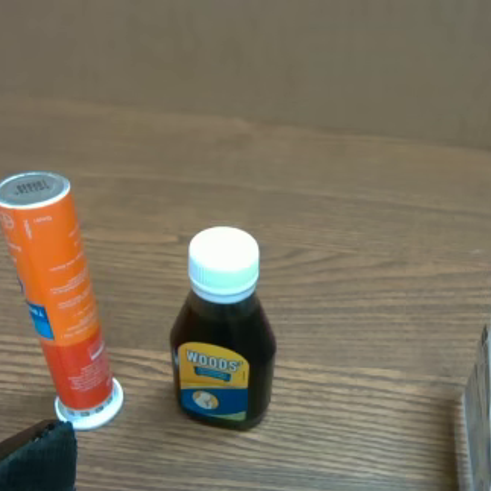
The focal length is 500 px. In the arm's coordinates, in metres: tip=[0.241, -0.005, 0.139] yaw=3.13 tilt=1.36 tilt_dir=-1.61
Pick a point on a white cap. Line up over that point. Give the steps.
White cap: pixel (222, 268)
Going straight down, the gripper lands: below the image
Offset right in the image ≈ -0.029 m
Offset up in the image ≈ 0.106 m
Image right, in the arm's axes = (cos(yaw), sin(yaw)) = (cos(3.13), sin(3.13)) = (-1.000, 0.012)
Image up, in the arm's axes = (-sin(yaw), cos(yaw)) = (-0.012, -1.000)
Move = offset right × image right + offset up × image up = -0.029 × (-1.000, 0.012) + 0.106 × (-0.012, -1.000) = (0.028, -0.106) m
Target = tip + move = (0.241, -0.005) + (0.028, -0.106) = (0.269, -0.111) m
Distance to move = √(0.028² + (-0.106)²) = 0.110 m
Lined up before the move (within 0.02 m)? 0.110 ≥ 0.02, so no
